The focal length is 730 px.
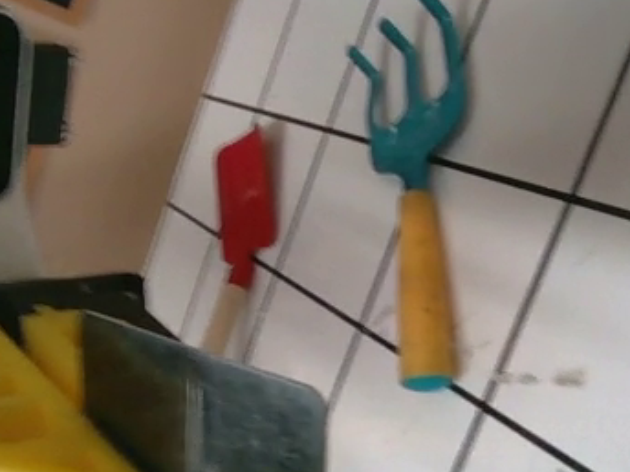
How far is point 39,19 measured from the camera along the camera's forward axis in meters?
0.630

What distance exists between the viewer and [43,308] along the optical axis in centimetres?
15.0

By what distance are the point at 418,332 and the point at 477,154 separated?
9.6cm

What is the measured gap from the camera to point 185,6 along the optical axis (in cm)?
68.6

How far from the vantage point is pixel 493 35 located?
380 millimetres

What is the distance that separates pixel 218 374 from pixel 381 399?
29.8 cm

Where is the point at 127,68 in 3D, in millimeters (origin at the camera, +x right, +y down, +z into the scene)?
(-172, -152, 675)

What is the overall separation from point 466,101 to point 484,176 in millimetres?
46

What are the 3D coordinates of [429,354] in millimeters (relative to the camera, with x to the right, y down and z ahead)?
(53, 55, 334)

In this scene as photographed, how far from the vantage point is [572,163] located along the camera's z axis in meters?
0.320

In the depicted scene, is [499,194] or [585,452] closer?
[585,452]

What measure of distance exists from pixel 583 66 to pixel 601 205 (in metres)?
0.068

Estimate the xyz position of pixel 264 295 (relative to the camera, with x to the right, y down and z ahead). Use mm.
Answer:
(-34, 41, 493)

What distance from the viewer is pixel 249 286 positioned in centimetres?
50.9

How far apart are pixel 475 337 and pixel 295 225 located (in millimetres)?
177

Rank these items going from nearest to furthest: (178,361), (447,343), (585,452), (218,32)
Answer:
1. (178,361)
2. (585,452)
3. (447,343)
4. (218,32)

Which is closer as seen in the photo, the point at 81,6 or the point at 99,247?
the point at 81,6

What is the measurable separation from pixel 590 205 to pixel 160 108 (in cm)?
48.0

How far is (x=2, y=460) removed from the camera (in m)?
0.102

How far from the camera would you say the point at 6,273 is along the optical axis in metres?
0.171

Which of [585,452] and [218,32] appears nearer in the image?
[585,452]

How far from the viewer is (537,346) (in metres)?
0.310

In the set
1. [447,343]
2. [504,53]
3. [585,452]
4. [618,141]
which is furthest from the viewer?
[504,53]
